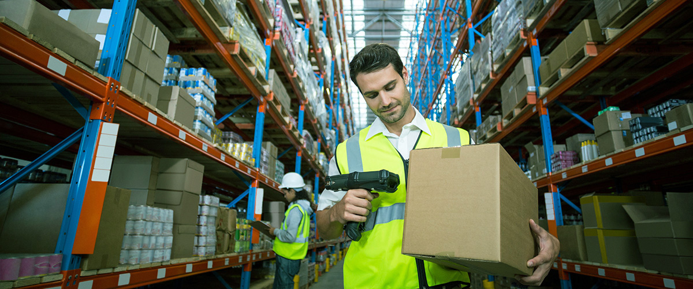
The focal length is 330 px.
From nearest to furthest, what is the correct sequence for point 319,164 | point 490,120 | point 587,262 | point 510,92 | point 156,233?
point 156,233 → point 587,262 → point 510,92 → point 490,120 → point 319,164

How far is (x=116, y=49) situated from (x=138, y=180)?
113cm

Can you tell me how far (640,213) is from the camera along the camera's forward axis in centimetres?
295

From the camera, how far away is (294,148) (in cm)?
771

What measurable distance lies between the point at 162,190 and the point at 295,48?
13.0 feet

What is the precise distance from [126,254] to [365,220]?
177cm

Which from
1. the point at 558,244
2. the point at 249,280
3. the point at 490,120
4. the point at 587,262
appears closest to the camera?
the point at 558,244

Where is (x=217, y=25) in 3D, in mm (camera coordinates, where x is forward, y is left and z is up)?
(3166, 1222, 1123)

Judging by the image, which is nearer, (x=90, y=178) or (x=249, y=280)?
(x=90, y=178)

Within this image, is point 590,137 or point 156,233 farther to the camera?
point 590,137

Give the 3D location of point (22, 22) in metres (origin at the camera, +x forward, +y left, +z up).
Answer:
(1.49, 1.44, 0.54)

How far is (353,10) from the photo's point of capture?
53.1 ft

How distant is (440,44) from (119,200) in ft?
39.2

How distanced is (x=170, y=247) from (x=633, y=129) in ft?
13.4

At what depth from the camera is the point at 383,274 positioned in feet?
4.14

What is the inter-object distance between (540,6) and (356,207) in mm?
4413

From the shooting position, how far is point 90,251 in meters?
1.68

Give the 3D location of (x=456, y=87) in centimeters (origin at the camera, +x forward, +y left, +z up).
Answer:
(825, -271, 140)

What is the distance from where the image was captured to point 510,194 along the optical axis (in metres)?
1.03

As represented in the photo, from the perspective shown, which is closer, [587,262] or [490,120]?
[587,262]

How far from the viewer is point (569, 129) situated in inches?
221

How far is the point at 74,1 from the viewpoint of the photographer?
2672mm

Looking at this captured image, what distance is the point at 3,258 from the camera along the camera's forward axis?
4.82ft
